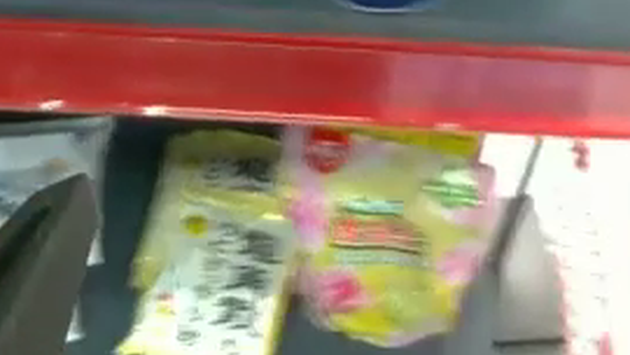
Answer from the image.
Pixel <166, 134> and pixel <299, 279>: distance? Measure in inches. around 9.3in
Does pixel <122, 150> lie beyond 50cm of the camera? yes
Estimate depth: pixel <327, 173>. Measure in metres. around 0.608m
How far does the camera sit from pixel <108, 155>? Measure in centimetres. around 81.7cm
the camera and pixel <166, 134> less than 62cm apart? no
